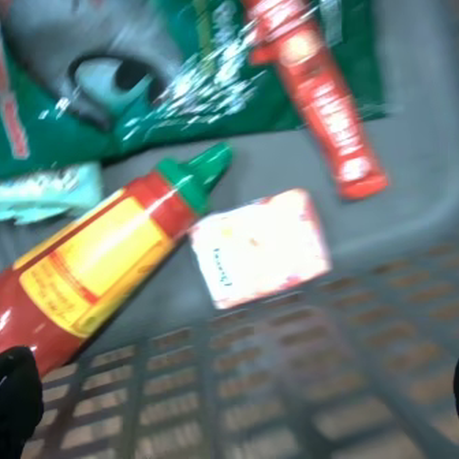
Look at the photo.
Is the horizontal gap from the sauce bottle at (49, 301) to the left edge bigger than half the image width?
no
Taking x as the pixel column, increasing rightward, which object would argmax over x return: the sauce bottle at (49, 301) or the green lid?
the green lid
After turning this image a quarter turn counterclockwise, is the green lid above or below the glossy green plastic pack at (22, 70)?
above
After a vertical flip of this frame, where would the glossy green plastic pack appear: left or right?
left
